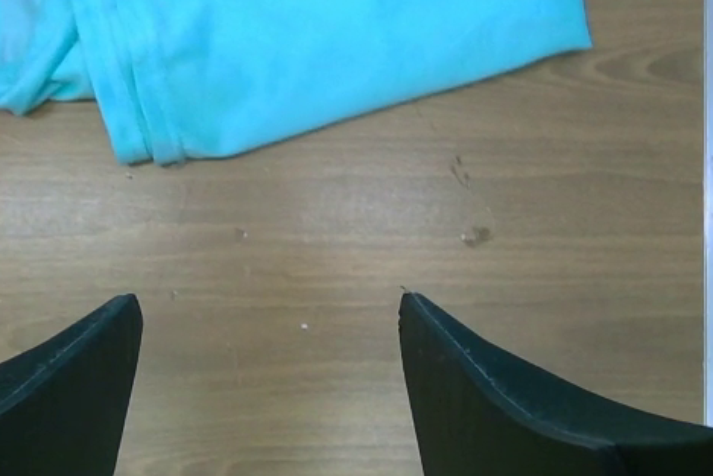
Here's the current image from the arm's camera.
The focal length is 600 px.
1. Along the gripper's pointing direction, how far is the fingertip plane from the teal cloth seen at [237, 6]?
Only counting the approach direction, the teal cloth seen at [237, 6] is forward of the fingertip plane by 8.0 in.
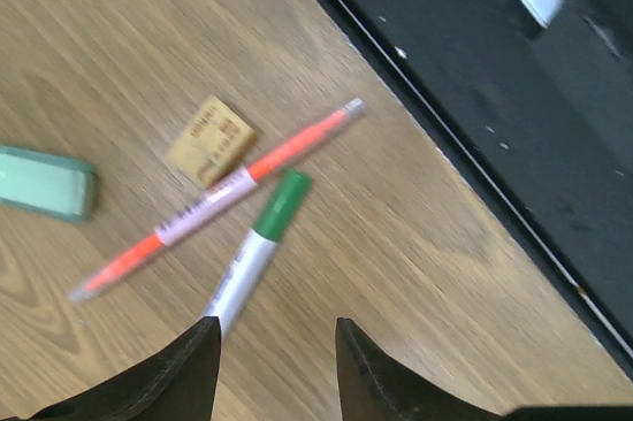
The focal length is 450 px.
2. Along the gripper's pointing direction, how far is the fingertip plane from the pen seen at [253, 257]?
Only counting the approach direction, the pen seen at [253, 257] is forward of the fingertip plane by 2.0 in.
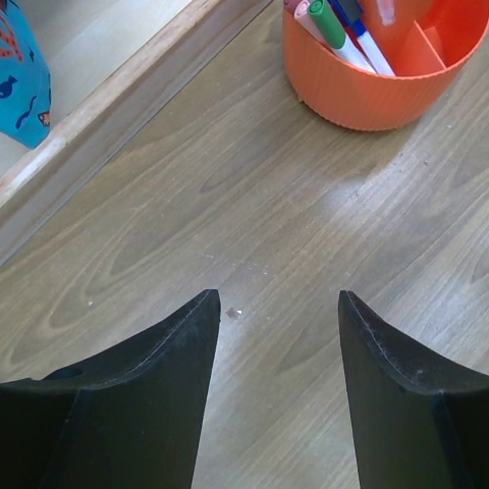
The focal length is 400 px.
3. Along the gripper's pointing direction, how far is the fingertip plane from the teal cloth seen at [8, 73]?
Only counting the approach direction, the teal cloth seen at [8, 73] is forward of the fingertip plane by 5.8 in.
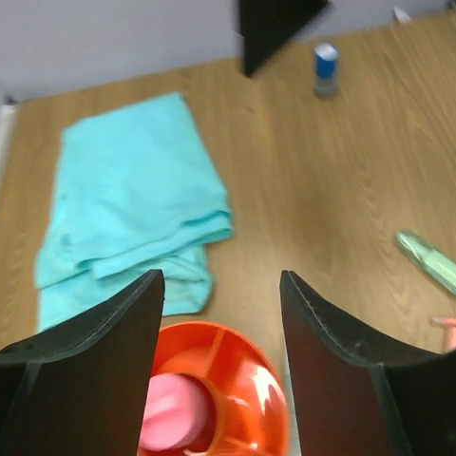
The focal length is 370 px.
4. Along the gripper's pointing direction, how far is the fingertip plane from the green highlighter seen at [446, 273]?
Only counting the approach direction, the green highlighter seen at [446, 273] is forward of the fingertip plane by 4.8 in.
